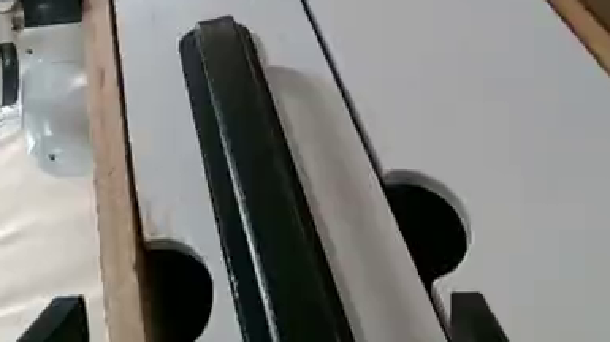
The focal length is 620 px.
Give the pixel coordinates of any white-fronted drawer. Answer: (176, 159)
